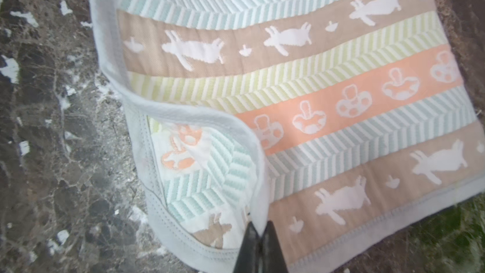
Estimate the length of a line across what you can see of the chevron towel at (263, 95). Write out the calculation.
Actual size ≈ 27.5 cm
Endpoints: (130, 137), (446, 38)
Apparent size = sqrt((446 - 130)^2 + (137 - 38)^2) = 331 px
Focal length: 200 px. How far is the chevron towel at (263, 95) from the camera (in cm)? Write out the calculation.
Depth = focal length * actual size / apparent size = 200 * 27.5 / 331 = 16.6 cm
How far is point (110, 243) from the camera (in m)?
0.139
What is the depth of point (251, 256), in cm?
7.1
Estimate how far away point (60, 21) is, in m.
0.149
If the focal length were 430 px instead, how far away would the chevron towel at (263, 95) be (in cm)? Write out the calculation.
Depth = focal length * actual size / apparent size = 430 * 27.5 / 331 = 35.7 cm
